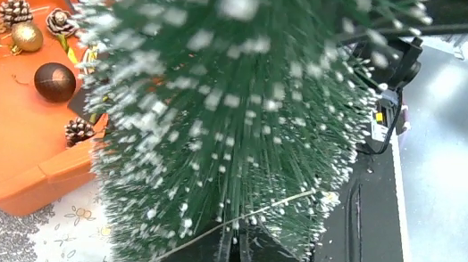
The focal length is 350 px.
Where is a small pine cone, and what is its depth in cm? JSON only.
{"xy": [15, 11], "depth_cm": 48.1}
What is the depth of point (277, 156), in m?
0.109
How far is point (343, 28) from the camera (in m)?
0.083
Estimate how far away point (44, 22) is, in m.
0.528
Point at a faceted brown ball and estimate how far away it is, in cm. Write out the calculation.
Location: (54, 78)
Edge pixels: (54, 62), (54, 102)
Span in the image = 102 - 62 = 40 px
Physical span ≈ 4.9 cm
Distance = focal length · physical span / span in the image = 350 · 4.9 / 40 = 42.9 cm
